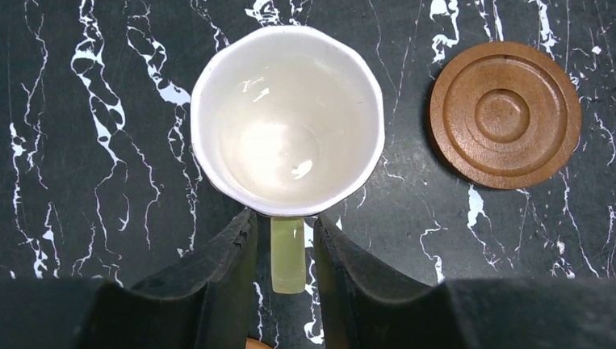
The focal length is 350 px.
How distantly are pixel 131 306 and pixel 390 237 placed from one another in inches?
9.29

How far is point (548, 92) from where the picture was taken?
0.263 meters

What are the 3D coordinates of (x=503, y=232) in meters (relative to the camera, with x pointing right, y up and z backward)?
(0.143, -0.042, -0.262)

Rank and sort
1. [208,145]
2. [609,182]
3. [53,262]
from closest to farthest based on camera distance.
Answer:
[208,145] → [53,262] → [609,182]

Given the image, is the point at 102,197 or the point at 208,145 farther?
the point at 102,197

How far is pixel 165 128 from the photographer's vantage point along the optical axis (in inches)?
10.23

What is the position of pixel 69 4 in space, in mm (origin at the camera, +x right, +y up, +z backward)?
(-190, 136, -266)

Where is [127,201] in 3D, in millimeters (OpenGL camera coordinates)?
(-135, -20, -254)

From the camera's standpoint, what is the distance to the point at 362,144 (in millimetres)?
154

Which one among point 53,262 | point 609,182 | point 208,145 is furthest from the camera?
point 609,182

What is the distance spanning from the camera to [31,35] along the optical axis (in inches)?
10.33

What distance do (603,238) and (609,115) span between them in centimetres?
9.3

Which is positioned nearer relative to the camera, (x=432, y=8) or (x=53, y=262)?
(x=53, y=262)

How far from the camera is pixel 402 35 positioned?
274mm

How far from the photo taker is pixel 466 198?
0.865ft

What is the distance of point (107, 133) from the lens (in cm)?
25.8

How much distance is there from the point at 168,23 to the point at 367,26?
0.156 metres

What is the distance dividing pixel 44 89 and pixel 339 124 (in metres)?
0.243

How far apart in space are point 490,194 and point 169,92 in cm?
25.3

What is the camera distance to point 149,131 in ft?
0.850

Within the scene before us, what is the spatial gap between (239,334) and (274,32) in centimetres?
11.8

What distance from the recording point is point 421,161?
265mm
